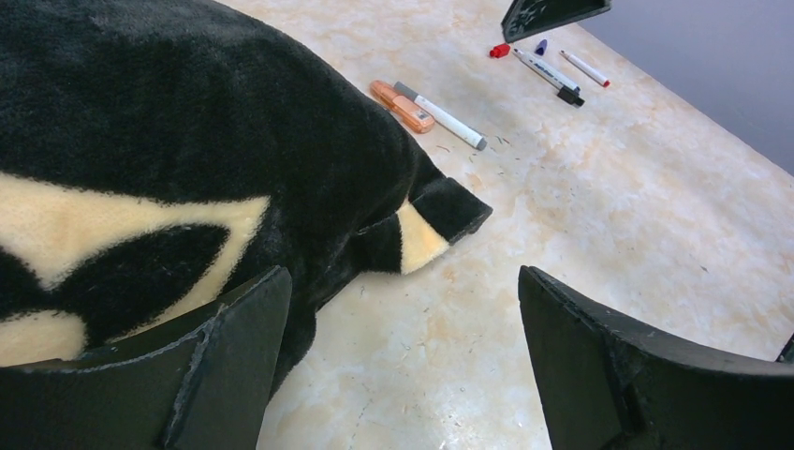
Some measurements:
Do I correct left or right to get aligned with the white marker at column 472, row 138?
Answer:
Right.
Question for the scene: gripper goes 130 millimetres ahead in its facing direction — is the white marker at column 472, row 138 still beyond it? Yes or no?
Answer:
Yes.
left or right of the jaws: the black plush blanket at column 205, row 164
Answer:
Left.
